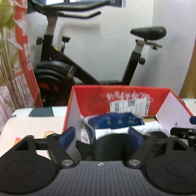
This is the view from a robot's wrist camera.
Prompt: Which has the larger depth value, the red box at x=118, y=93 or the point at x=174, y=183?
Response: The red box at x=118, y=93

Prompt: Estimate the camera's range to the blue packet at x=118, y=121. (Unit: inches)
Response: 9.6 in

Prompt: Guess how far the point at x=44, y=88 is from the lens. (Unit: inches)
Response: 29.5 in

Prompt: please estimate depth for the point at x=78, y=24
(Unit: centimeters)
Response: 78.7 cm

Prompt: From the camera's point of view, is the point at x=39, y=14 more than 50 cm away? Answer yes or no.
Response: Yes

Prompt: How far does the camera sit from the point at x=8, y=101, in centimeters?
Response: 34.7 cm

